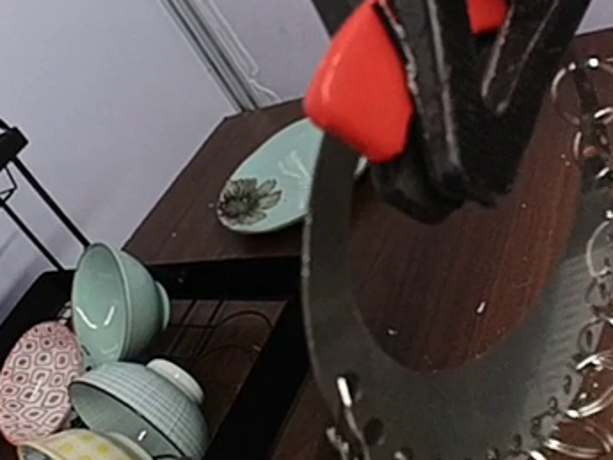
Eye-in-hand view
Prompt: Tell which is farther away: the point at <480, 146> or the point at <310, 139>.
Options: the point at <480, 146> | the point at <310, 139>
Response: the point at <310, 139>

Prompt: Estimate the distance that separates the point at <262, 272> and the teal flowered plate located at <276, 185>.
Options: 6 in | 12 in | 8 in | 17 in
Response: 8 in

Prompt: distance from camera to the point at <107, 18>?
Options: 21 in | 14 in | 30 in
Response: 30 in

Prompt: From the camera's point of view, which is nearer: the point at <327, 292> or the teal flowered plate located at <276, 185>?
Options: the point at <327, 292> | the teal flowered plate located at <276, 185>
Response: the point at <327, 292>

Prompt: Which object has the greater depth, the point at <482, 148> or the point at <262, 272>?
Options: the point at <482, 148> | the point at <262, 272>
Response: the point at <262, 272>

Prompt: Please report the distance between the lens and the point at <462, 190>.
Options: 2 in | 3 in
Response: 3 in

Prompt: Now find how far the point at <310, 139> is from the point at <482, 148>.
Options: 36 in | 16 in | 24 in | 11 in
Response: 24 in

